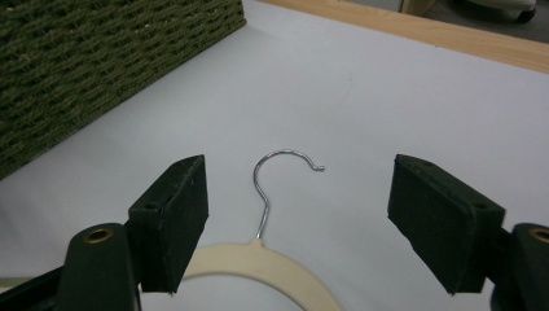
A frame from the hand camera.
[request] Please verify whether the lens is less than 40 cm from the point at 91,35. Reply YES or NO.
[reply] YES
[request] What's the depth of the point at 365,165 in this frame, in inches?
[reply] 8.3 in
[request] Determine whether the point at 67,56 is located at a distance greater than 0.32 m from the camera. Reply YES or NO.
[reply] NO
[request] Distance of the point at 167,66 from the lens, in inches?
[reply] 12.2 in
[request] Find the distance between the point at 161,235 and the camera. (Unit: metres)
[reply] 0.067 m
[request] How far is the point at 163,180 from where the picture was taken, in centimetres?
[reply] 8.1 cm
